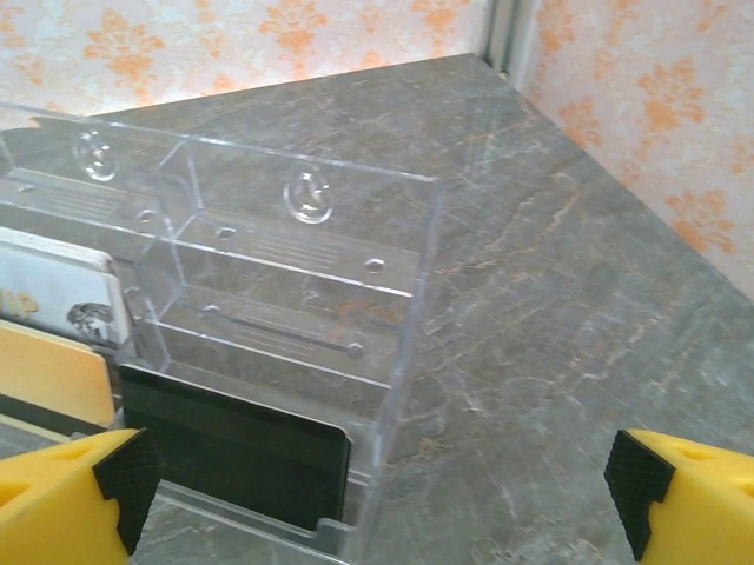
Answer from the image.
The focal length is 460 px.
Tell me the sideways offset of the tan card at (47, 377) relative to the end effector. In centimetres, please. Don't use digits.
Left thirteen centimetres
How far to go forward till I'm level with the white printed card at (53, 296), in centimetres? Don't use digits.
Eight centimetres
how far is the dark card at (237, 447) away from the gripper tips
In centimetres, please. Don't use digits.
Eight centimetres
what's the forward distance to the tan card at (47, 377) from the fingertips along the approach axis
In centimetres, please. Don't use digits.
Seven centimetres
